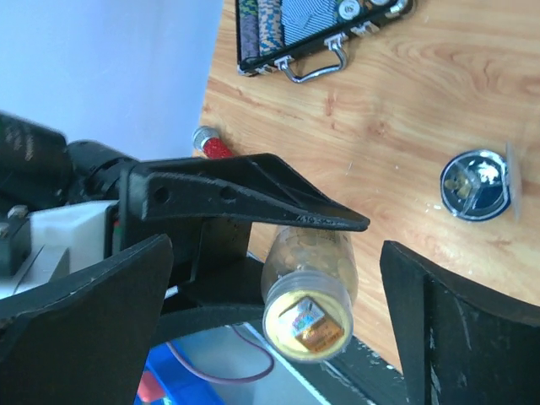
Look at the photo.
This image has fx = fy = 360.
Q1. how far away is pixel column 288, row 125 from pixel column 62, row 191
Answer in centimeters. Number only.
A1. 40.7

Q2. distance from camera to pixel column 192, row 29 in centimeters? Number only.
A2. 72.6

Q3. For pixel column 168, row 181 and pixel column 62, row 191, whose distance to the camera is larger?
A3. pixel column 62, row 191

